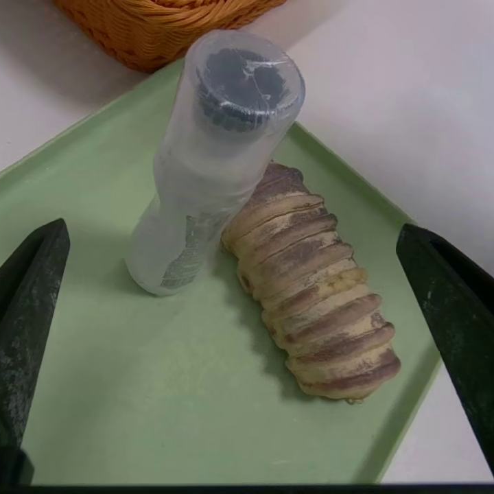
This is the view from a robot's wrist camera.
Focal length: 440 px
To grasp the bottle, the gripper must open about 4 cm.
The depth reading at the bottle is 15 cm.
